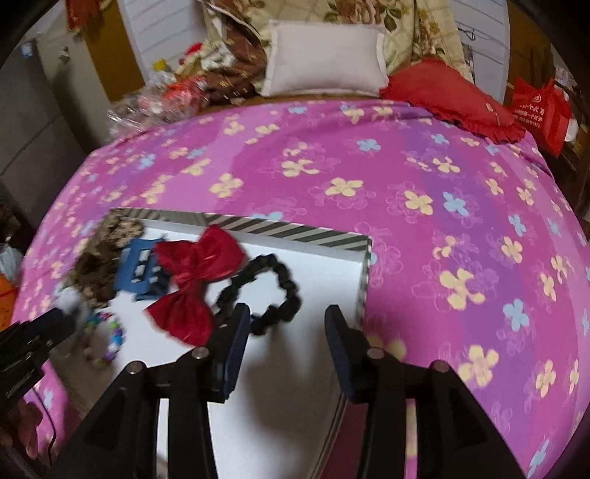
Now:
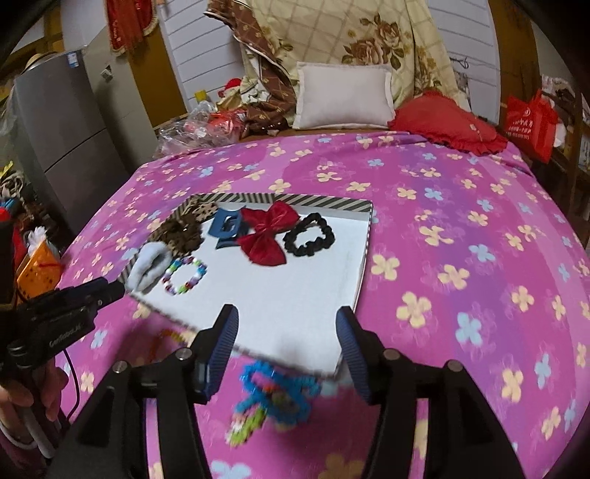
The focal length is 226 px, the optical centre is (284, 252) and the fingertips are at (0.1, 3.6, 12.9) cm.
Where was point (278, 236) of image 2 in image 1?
[211, 291]
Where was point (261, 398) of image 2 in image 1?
out of view
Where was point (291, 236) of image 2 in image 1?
[231, 293]
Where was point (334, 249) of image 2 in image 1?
[301, 321]
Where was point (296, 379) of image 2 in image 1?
out of view
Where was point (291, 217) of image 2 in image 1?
[231, 258]
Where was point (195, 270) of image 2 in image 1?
[111, 337]
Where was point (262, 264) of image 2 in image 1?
[187, 341]
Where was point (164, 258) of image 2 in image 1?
[80, 312]
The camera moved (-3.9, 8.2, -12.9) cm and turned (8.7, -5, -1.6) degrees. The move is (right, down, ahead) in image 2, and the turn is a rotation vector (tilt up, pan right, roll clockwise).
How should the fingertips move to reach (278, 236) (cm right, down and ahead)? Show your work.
Match in image 1: (211, 291)
Lens distortion: small
Corrected for the turn = (211, 291) rotated by (-8.7, 5, 1.6) degrees = (228, 324)
Disparity in y = 324 - 236 = 88 px
Pixels from centre = 324 - 252 = 72 px
Depth = (focal length × move down - pixels from centre × move ahead) / disparity = (226 × 8.2 - 72 × (-12.9)) / 88 = (1853.2 - (-928.8)) / 88 = 2782 / 88 = 31.6 cm
Right of the camera = (x - centre x) × depth / focal length = (278 - 284) × 31.6 / 226 = -0.8 cm
Down from the camera = (y - centre y) × depth / focal length = (236 - 252) × 31.6 / 226 = -2.2 cm
Offset = (right, down, depth) - fingertips = (-0.8, -2.2, 31.6) - (0.1, 3.6, 12.9) = (-0.9, -5.8, 18.7) cm
Between the fingers? no
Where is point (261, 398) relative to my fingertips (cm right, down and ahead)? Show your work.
Match in image 1: out of view, so can't triangulate
Estimated depth ≈ 16.6 cm
Right of the camera ≈ -2.0 cm
Down from the camera ≈ 12.7 cm
Offset = (right, down, depth) - fingertips = (-2.0, 12.7, 16.6) - (0.1, 3.6, 12.9) = (-2.1, 9.1, 3.7) cm
Between the fingers? no
